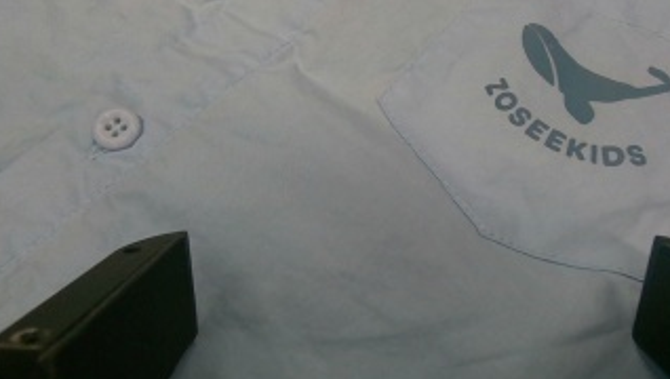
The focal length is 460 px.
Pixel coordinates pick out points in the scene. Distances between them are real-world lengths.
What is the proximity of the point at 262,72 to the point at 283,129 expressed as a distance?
0.124 feet

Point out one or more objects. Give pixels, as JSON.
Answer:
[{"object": "buttons", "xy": [116, 127]}, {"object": "whale-printed pocket", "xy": [582, 121]}]

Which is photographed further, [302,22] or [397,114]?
[302,22]

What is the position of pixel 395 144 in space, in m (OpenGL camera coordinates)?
(0.029, 0.021, -0.219)

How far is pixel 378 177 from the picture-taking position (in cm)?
21.2

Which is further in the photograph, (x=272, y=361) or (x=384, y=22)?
(x=384, y=22)

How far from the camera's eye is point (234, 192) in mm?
214

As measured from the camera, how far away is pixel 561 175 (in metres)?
0.203

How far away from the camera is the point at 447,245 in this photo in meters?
0.195

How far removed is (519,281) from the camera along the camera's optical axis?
18.5 cm

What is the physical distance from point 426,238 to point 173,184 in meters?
0.119

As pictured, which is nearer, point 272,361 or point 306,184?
point 272,361

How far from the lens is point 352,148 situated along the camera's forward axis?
0.220 m

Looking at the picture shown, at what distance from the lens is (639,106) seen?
0.220 metres

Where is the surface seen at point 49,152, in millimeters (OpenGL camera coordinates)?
(-139, 18, -234)

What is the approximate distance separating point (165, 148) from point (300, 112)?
67 millimetres

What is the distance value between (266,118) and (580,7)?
0.184m

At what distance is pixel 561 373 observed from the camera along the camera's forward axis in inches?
6.59
